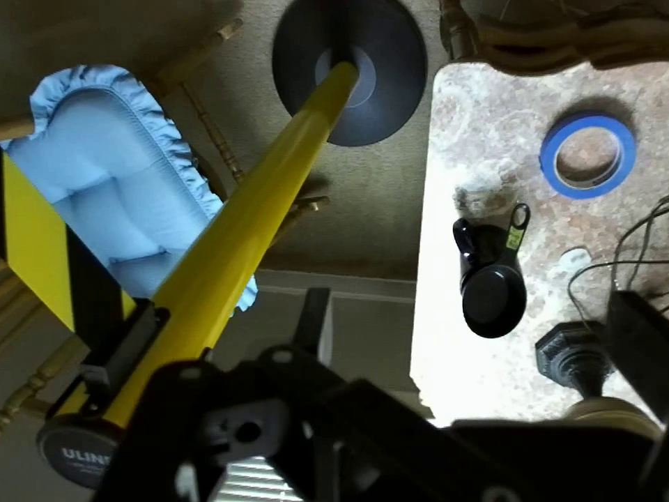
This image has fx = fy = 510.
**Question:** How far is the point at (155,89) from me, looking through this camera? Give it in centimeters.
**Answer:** 92 centimeters

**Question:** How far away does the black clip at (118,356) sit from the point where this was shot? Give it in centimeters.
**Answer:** 31 centimeters

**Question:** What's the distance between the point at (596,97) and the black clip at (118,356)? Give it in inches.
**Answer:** 22 inches

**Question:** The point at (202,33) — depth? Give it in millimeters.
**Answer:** 1181 millimeters

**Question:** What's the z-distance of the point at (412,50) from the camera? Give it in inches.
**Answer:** 43 inches

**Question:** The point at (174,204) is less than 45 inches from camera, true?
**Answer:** Yes

